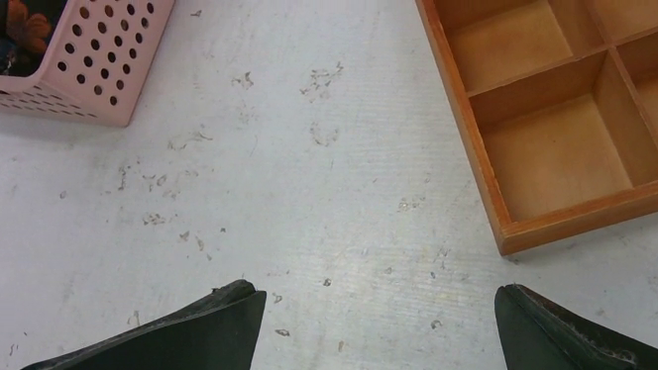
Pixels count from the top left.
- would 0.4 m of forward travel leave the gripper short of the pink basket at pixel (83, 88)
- no
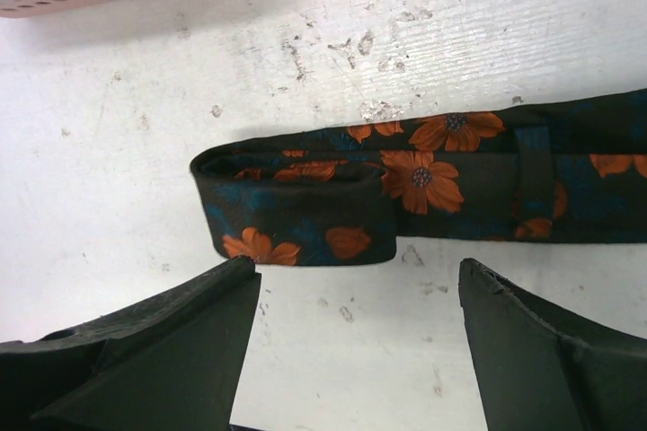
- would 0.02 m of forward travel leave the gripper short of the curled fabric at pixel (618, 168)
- yes
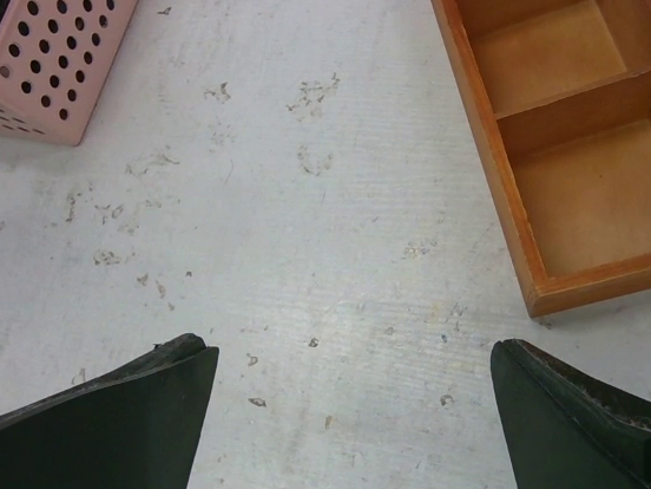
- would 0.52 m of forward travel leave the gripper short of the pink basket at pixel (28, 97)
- no
